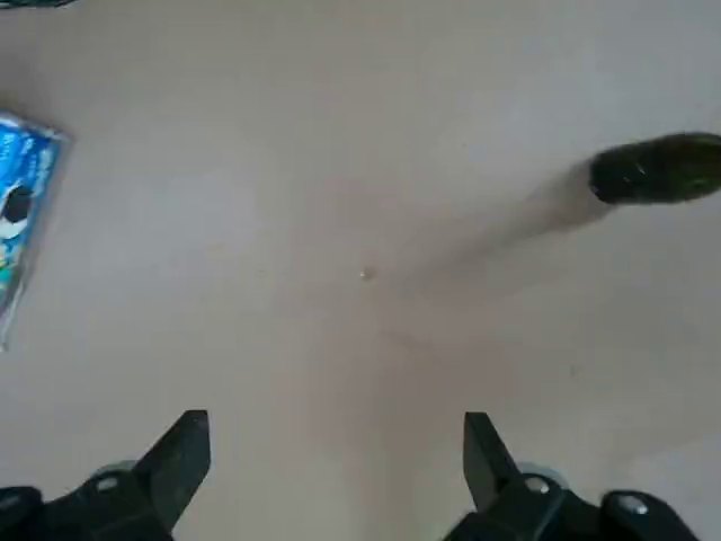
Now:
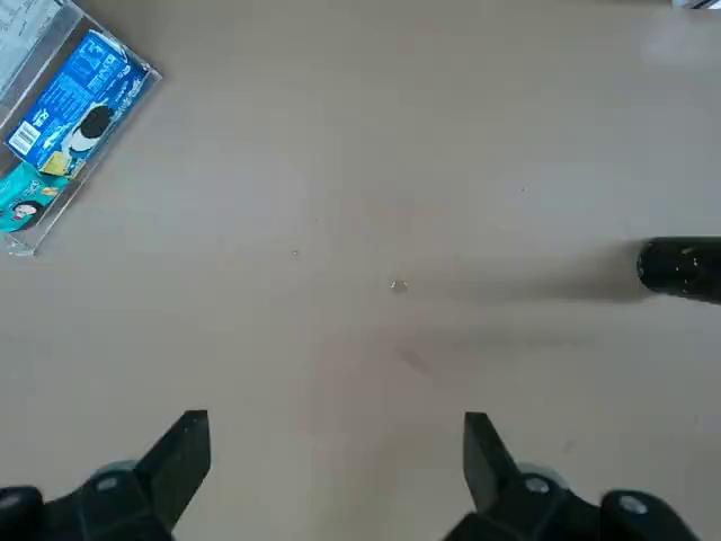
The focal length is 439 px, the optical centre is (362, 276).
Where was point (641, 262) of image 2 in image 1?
[593, 179]
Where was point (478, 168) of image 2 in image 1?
[410, 136]
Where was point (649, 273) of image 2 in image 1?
[603, 188]
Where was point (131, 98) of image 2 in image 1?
[45, 170]
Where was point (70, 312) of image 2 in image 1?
[59, 394]
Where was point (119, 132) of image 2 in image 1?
[47, 206]
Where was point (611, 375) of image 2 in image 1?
[594, 296]
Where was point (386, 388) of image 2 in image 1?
[386, 372]
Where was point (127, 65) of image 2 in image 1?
[29, 139]
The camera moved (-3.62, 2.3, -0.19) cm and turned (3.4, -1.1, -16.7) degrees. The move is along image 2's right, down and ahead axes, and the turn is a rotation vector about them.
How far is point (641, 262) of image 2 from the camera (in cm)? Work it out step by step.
Match in image 1: (593, 179)
Lens distortion: small
Corrected for the turn = (593, 179) rotated by (-3.4, 1.1, 16.7) degrees = (617, 276)
Parallax in x = 617 - 641 = -24 px
Pixels from centre = 617 - 362 = 255 px
Depth = (focal length * move right - pixels from centre * move ahead) / parallax = (439 * (-3.62) - 255 * (-0.19)) / (-24) = (-1589.18 - (-48.45)) / (-24) = -1540.73 / (-24) = 64.2 cm
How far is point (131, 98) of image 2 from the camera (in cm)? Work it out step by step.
Match in image 1: (45, 170)
Lens distortion: small
Corrected for the turn = (45, 170) rotated by (-3.4, 1.1, 16.7) degrees = (102, 116)
Parallax in x = 102 - 131 = -29 px
Pixels from centre = 102 - 362 = -260 px
Depth = (focal length * move right - pixels from centre * move ahead) / parallax = (439 * (-3.62) - (-260) * (-0.19)) / (-29) = (-1589.18 - 49.4) / (-29) = -1638.58 / (-29) = 56.5 cm
